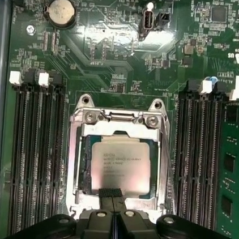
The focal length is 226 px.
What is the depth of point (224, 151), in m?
0.162
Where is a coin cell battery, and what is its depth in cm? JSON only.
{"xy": [59, 10], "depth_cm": 17.0}
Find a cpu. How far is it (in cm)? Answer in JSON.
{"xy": [119, 162], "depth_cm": 15.6}
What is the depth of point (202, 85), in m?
0.156
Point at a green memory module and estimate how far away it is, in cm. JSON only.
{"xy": [232, 165], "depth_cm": 15.1}
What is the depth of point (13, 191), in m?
0.171
